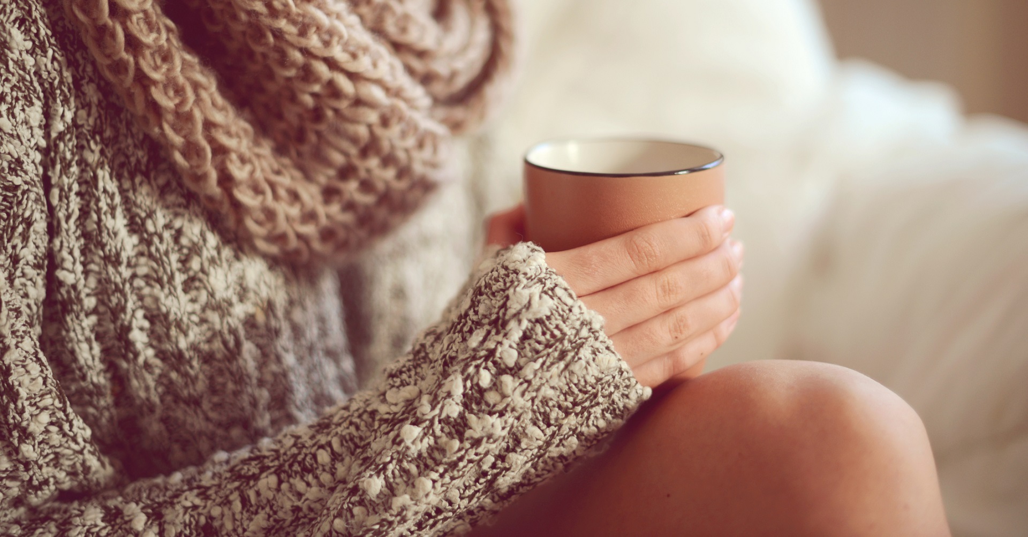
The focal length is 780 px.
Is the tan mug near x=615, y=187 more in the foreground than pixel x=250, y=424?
Yes
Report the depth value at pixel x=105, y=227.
About 32.5 cm
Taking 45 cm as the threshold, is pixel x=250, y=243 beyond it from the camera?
No
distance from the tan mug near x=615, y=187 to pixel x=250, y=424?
About 20.4 cm
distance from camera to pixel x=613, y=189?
About 31.3 cm
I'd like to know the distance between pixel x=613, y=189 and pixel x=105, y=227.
About 21.0 cm
